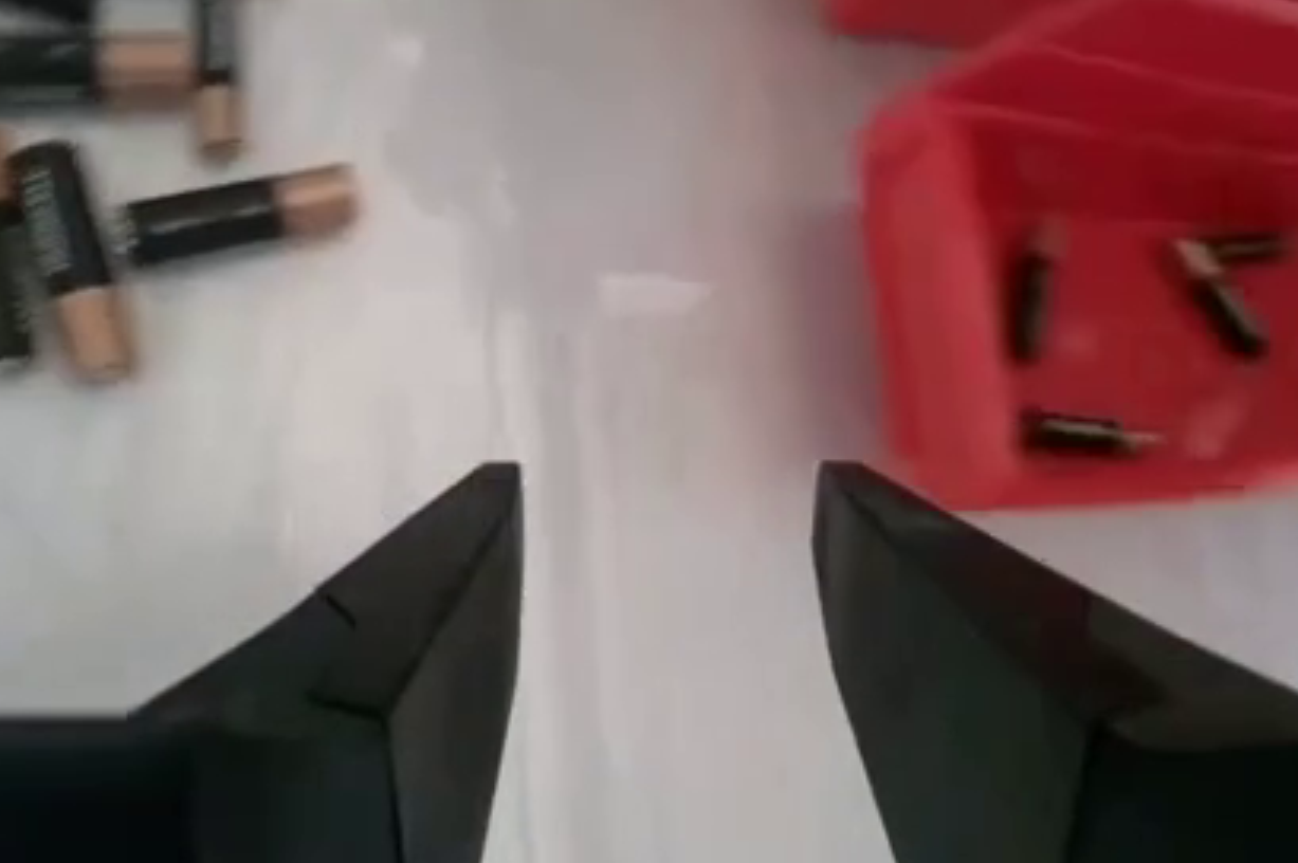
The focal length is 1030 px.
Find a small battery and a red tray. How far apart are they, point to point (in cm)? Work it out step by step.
Small battery: at (58, 217), depth: about 20.2 cm
Red tray: at (1188, 109), depth: about 24.7 cm
Difference in the image plane: about 25.2 cm
Depth difference = 24.7 - 20.2 = 4.5 cm
Distance = sqrt(difference in the image plane^2 + depth difference^2) = sqrt(25.2^2 + 4.5^2) = 25.6 cm
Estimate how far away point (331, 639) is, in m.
0.067
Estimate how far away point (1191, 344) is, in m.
0.314
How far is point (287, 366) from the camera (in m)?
0.223
